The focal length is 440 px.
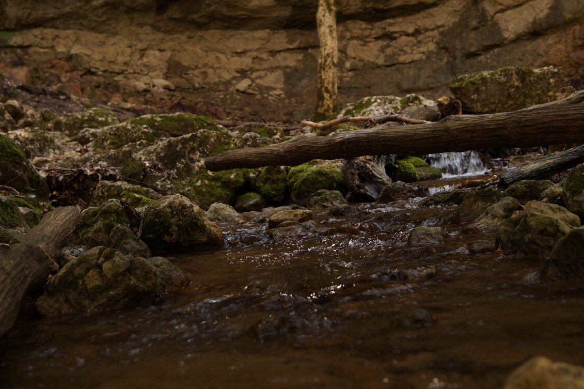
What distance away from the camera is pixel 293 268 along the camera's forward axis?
9.49 feet

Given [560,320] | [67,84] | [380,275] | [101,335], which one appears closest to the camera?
[560,320]

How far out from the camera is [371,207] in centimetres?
531

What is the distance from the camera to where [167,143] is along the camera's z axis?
775 cm

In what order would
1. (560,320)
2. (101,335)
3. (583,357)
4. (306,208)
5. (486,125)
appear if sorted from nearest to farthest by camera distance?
(583,357)
(560,320)
(101,335)
(486,125)
(306,208)

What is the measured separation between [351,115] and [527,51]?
7.54 metres

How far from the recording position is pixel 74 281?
8.06 feet

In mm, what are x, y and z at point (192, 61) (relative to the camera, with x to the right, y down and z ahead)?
(-3540, -4712, 15582)

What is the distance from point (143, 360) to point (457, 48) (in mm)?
15852

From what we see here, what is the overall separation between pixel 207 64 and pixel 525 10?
10629mm

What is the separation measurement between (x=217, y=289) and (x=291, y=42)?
14751 millimetres

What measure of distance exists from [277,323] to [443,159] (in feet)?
23.7

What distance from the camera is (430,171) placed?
7676 millimetres

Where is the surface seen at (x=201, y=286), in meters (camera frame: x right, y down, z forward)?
(-0.57, 0.58, 2.73)

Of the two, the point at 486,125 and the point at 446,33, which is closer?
the point at 486,125

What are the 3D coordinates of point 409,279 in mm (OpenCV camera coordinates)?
(625, 455, 2334)

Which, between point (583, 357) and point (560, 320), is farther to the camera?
point (560, 320)

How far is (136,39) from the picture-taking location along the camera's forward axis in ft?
50.2

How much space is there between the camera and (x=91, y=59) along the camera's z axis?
14531 mm

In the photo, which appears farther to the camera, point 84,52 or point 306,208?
point 84,52

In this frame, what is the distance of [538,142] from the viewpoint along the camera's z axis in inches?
135

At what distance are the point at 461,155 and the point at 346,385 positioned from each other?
767 centimetres

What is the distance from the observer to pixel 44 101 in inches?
471
